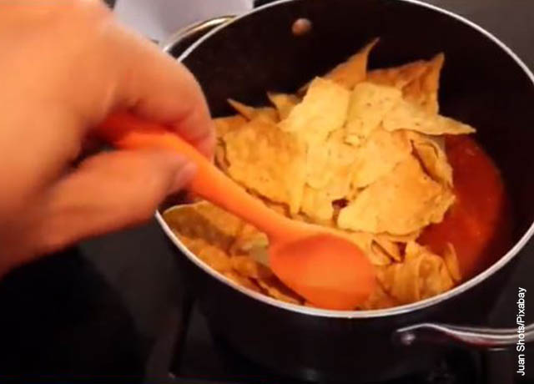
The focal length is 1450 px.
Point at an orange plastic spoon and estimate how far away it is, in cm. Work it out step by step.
Location: (289, 239)
Edge pixels: (112, 116), (367, 296)
Size in pixels = √((367 - 112)² + (296 - 116)²) = 312 px
True size ≈ 16.0 cm
Depth = focal length × true size / size in pixels = 1450 × 16.0 / 312 = 74.4 cm
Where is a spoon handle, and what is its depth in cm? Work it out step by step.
Location: (204, 176)
Edge pixels: (110, 116), (285, 229)
Size in pixels = √((285 - 110)² + (229 - 116)²) = 208 px
True size ≈ 9.9 cm
Depth = focal length × true size / size in pixels = 1450 × 9.9 / 208 = 69.0 cm
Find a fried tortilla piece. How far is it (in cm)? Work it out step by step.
Location: (398, 203)
Edge pixels: (337, 220), (449, 189)
Size in pixels = √((449 - 337)² + (220 - 189)²) = 116 px
True size ≈ 6.4 cm
Depth = focal length × true size / size in pixels = 1450 × 6.4 / 116 = 80.0 cm
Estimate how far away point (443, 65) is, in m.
0.849
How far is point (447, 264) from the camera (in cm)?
76.8
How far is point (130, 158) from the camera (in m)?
0.631
